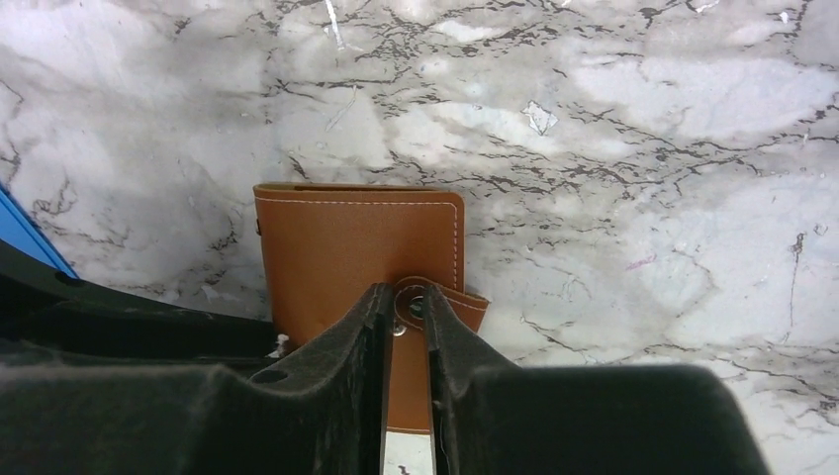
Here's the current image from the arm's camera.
The brown card holder seen at (353, 237) within 51 mm of the fingers' ends?
A: No B: Yes
-> B
Compared with the jaws, is the blue board seen at (22, 235) on the left or the right?
A: right B: left
-> B
how far do the fingers have to go forward to get to the blue board seen at (22, 235)
A: 49 mm B: 22 mm
-> A
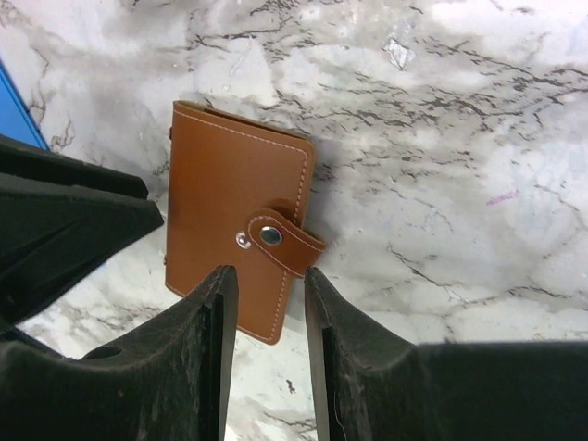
The brown card holder seen at (242, 162) within 83 mm of the fingers' ends?
A: Yes B: No
-> A
